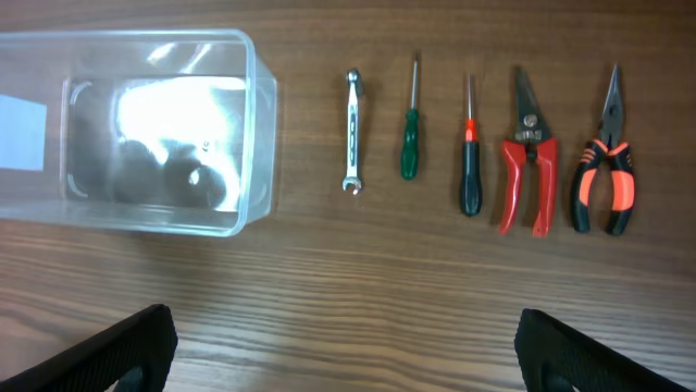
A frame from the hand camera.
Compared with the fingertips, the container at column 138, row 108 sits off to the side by 25.9 cm left.
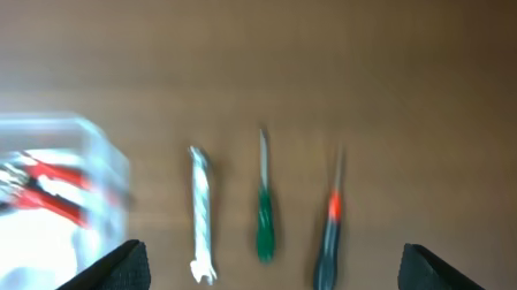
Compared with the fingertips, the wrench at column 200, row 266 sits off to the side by 7.2 cm left.
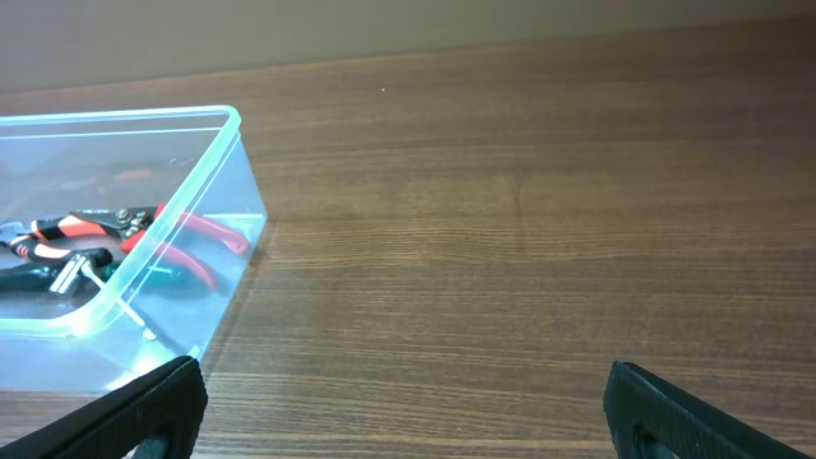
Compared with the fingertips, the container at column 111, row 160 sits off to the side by 25.7 cm left.
